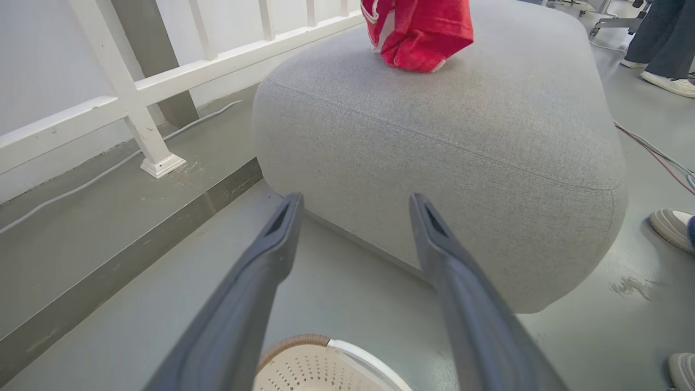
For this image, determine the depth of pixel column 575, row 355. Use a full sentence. In camera coordinates, pixel column 575, row 355 has a depth of 42.7 centimetres.
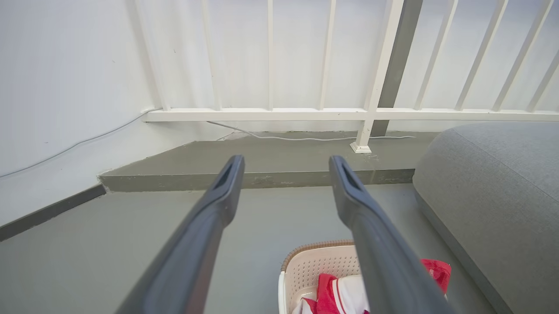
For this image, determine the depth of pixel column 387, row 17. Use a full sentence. In camera coordinates, pixel column 387, row 17 has a depth of 67.6 centimetres.
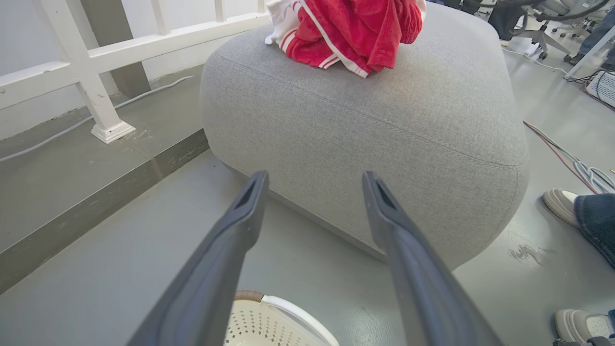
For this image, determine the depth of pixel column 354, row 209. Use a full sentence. In camera coordinates, pixel column 354, row 209 has a depth of 36.7 centimetres.
